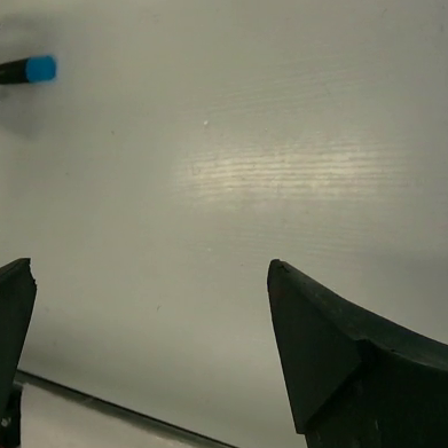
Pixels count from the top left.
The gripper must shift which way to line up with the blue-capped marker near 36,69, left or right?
Left.

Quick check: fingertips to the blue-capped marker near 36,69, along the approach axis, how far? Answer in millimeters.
Approx. 356 mm.

